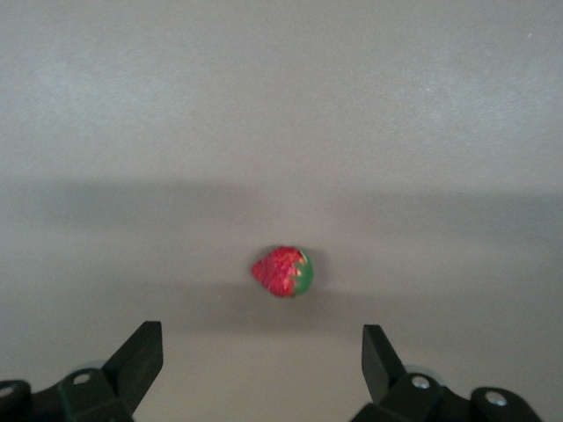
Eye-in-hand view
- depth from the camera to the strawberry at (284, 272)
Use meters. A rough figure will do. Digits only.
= 0.20
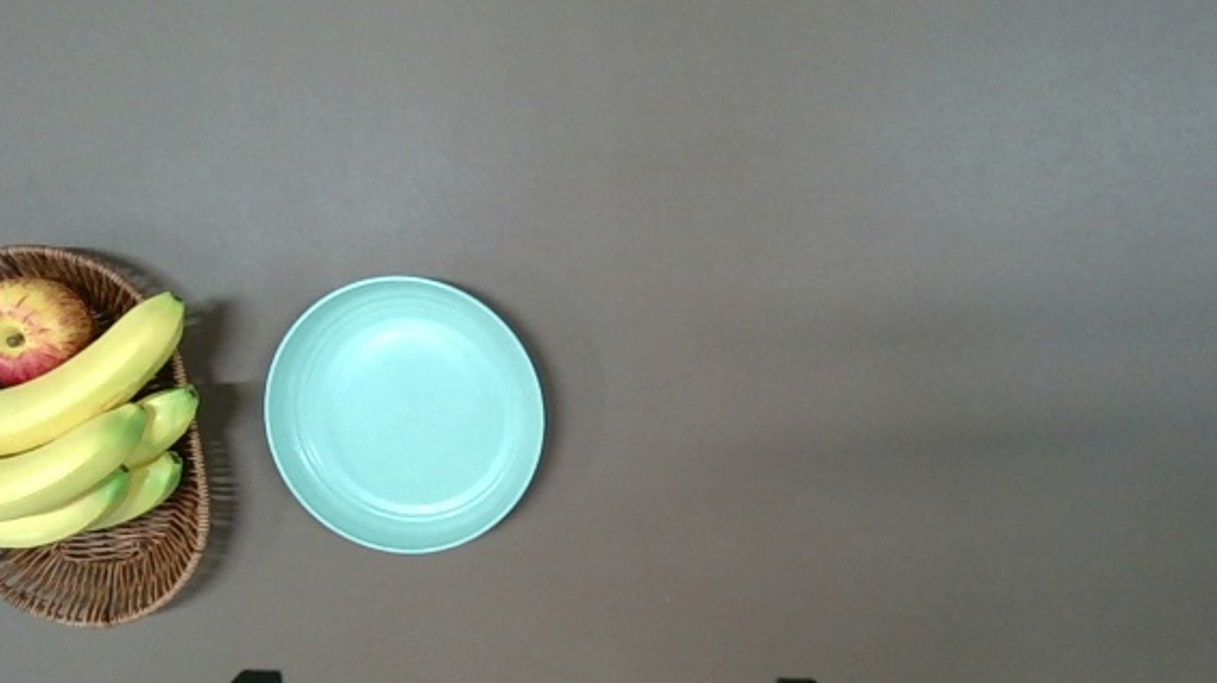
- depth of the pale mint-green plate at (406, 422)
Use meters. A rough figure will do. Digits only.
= 0.61
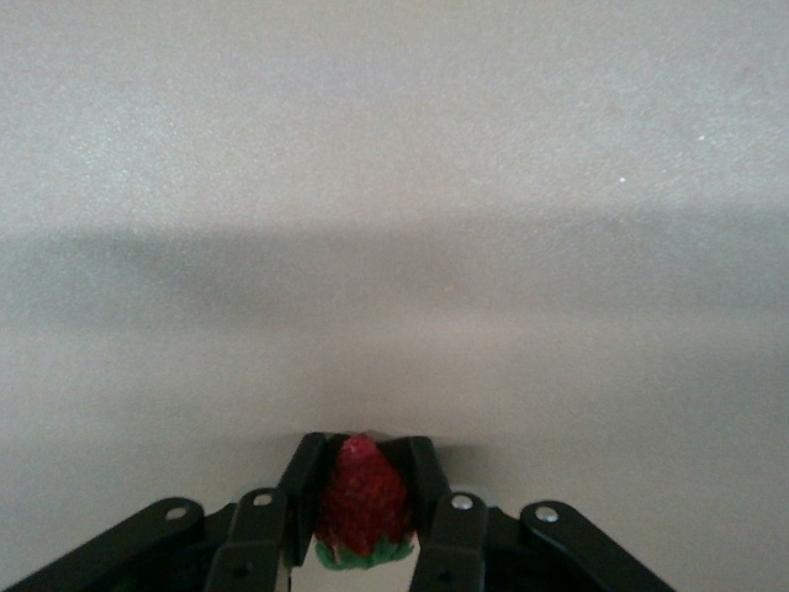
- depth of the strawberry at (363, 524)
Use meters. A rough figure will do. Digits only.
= 0.13
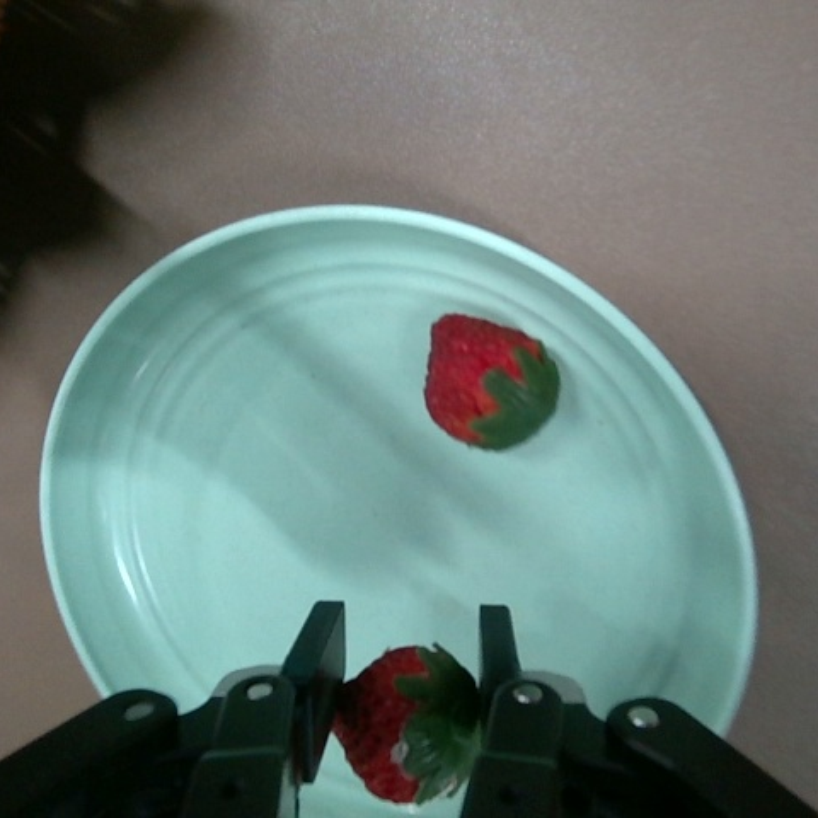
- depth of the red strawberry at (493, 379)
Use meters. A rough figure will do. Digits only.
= 0.15
